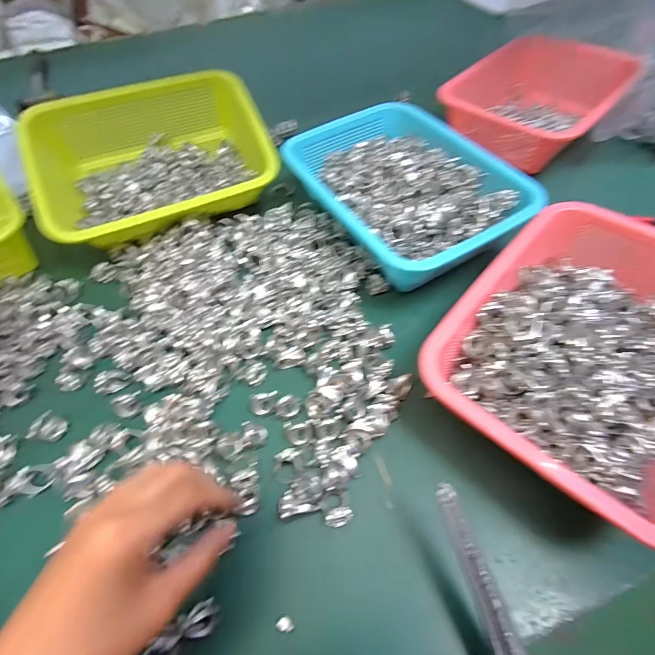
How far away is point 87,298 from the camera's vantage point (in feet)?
1.413

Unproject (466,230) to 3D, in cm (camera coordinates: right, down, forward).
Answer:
(14.6, -10.2, 37.7)

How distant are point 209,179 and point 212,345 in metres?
0.255

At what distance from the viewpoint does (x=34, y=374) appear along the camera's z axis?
1.203 feet

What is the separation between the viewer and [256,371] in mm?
337

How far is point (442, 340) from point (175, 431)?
240 millimetres

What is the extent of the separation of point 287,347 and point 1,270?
14.01 inches

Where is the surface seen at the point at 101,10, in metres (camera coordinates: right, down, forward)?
(-0.843, -1.181, 1.339)

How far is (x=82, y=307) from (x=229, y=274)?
162 mm

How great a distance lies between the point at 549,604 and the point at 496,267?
0.251 meters

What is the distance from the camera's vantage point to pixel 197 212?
451 mm

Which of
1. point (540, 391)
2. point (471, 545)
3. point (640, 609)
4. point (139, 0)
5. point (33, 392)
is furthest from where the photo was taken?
point (139, 0)

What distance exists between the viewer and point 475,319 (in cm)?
30.6

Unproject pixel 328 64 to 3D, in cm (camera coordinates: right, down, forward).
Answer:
(0.2, -62.7, 85.4)

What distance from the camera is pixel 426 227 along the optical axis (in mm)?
373

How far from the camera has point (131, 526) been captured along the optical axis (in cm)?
15.5

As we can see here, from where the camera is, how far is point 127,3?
137.6 centimetres

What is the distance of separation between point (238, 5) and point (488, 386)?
1751 millimetres

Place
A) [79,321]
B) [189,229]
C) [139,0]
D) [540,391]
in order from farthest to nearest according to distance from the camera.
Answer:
[139,0] > [189,229] > [79,321] > [540,391]

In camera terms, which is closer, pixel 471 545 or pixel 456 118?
pixel 471 545

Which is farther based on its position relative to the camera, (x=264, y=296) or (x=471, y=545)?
(x=264, y=296)

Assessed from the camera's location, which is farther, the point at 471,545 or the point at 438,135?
the point at 438,135

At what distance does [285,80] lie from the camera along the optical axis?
2.954 ft
